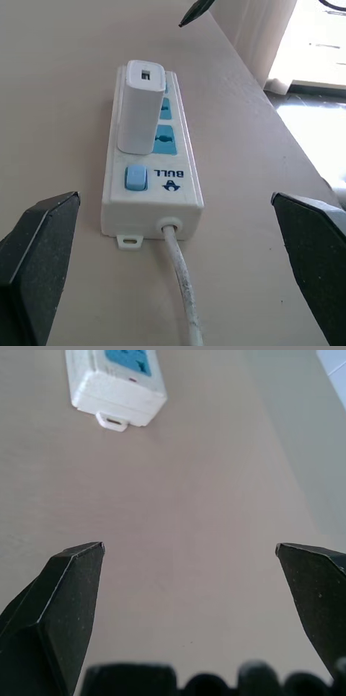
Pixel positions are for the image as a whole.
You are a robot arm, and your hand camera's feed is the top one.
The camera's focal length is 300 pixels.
| the blue switch @ (135, 177) aperture needed | 1.2 centimeters |
| point-to-point distance the blue switch @ (135, 177)–the white charger @ (141, 107) | 3.8 centimeters |
| camera depth of the blue switch @ (135, 177) | 16.2 centimeters |
